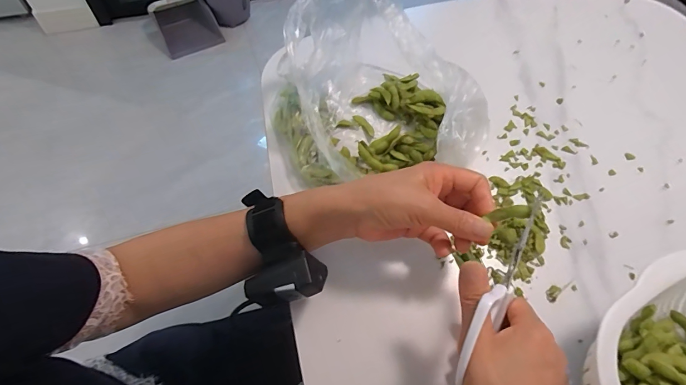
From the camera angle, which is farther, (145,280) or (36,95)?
(36,95)

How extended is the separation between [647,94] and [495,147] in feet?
0.871

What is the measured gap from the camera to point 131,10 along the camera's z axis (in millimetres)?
1554

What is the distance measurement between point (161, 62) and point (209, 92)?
0.859 feet

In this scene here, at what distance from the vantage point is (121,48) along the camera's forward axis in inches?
61.85

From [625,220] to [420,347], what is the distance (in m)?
0.277

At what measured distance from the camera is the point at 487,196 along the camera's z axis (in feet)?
1.037

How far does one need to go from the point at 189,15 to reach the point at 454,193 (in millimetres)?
1636

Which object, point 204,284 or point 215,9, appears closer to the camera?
point 204,284

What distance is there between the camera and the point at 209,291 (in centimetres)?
35.5

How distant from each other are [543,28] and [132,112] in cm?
128.3

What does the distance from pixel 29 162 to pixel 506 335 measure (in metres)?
1.539

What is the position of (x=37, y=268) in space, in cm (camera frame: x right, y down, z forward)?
(-22.8, 5.7, 27.3)

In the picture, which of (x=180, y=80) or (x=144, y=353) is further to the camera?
(x=180, y=80)

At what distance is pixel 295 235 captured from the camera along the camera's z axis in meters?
0.320

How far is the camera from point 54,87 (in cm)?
136.4

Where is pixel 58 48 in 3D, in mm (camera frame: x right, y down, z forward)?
(-1164, -590, 1495)

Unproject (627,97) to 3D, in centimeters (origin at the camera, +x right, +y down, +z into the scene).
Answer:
(39.4, -13.1, 50.7)

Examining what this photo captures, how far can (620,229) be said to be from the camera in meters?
0.398

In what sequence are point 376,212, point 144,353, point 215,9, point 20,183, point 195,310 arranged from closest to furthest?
point 376,212, point 144,353, point 195,310, point 20,183, point 215,9

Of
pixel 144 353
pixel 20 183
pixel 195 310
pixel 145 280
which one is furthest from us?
pixel 20 183

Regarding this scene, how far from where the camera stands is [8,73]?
54.83 inches

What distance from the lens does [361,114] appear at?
46.1cm
